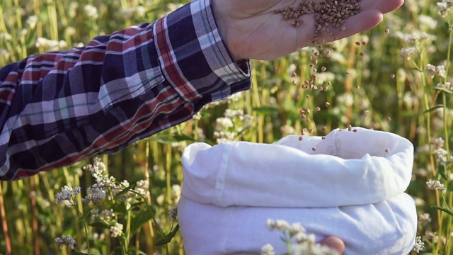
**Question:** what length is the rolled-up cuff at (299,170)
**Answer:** 9.8 in

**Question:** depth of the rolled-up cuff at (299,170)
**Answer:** 42.1 in

